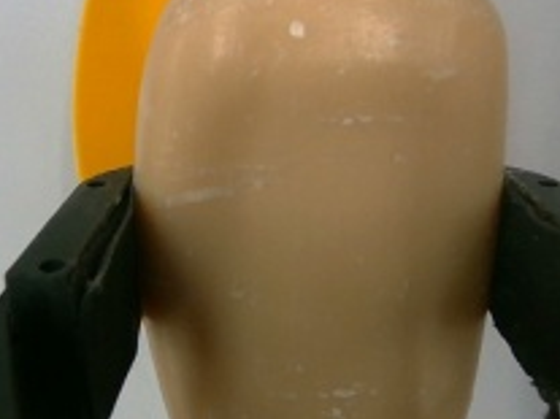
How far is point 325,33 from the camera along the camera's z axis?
73 mm

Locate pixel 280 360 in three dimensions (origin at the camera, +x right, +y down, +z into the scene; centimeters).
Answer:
(0.0, 2.1, 8.4)

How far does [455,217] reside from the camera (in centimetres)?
8.4

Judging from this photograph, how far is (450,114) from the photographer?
0.079 m

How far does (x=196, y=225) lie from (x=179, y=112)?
16mm

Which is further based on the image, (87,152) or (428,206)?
(87,152)

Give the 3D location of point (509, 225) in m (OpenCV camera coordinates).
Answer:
(0.035, 0.002, 0.091)

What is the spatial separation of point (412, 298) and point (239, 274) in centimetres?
2.5

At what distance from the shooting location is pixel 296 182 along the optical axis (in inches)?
3.04

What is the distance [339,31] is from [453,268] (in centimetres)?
3.8

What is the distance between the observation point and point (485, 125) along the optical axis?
0.276ft

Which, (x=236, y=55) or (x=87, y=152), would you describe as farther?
(x=87, y=152)

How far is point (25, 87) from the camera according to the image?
0.683ft

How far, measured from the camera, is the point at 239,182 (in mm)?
78

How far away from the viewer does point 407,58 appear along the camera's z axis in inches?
2.94

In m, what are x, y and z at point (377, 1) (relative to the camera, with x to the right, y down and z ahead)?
(0.013, -0.027, 0.074)

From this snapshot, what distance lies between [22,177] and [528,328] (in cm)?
18.4

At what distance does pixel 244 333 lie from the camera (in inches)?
3.32

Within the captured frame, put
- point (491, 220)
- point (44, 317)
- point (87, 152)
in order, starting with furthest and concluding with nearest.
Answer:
point (87, 152) → point (491, 220) → point (44, 317)

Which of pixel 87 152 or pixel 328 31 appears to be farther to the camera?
pixel 87 152

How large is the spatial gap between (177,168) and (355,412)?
4.3cm

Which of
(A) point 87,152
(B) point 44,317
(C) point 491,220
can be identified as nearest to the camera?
(B) point 44,317
